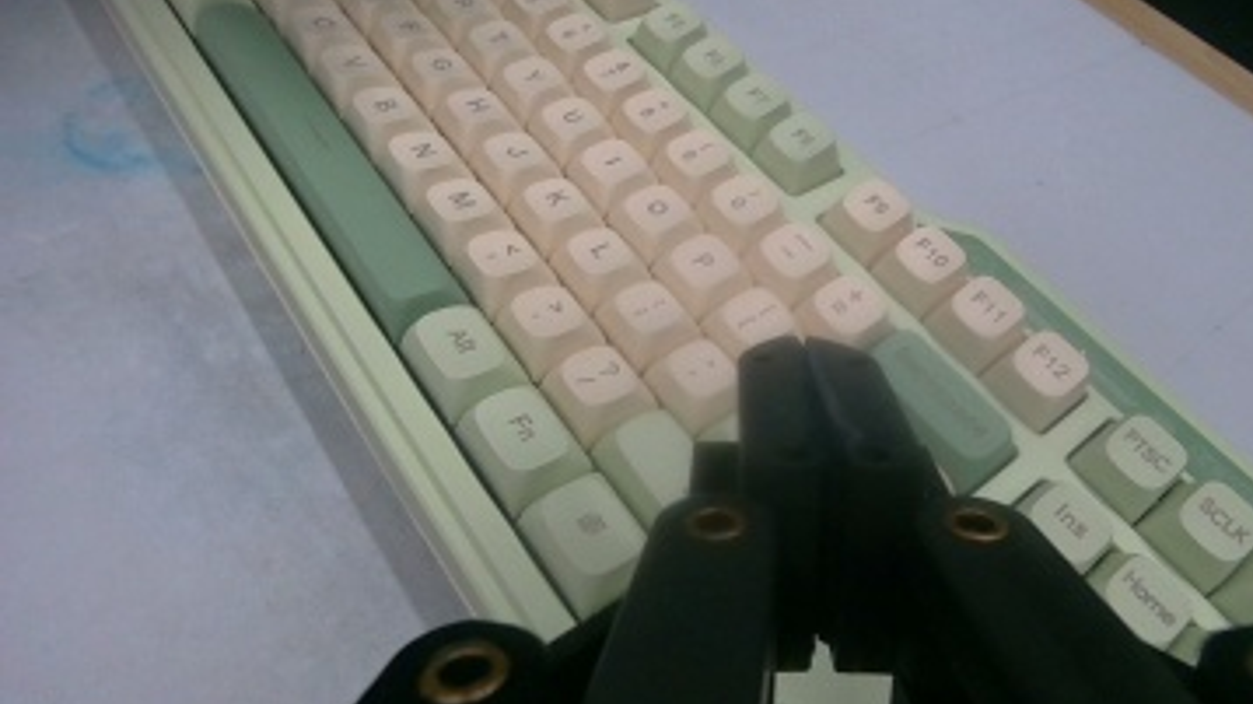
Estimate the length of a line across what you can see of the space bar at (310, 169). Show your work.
Real span ~ 1.7 cm
Endpoints: (288, 185), (352, 143)
Span in the image = sqrt((352 - 288)**2 + (185 - 143)**2) = 77 px
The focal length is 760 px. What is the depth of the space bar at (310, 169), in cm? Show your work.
Depth = focal length * real span / span in the image = 760 * 1.7 / 77 = 16.8 cm
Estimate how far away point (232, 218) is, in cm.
19.2
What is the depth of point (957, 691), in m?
0.065
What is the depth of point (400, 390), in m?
0.150
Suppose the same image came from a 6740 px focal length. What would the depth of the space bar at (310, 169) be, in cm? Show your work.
Depth = focal length * real span / span in the image = 6740 * 1.7 / 77 = 148.8 cm
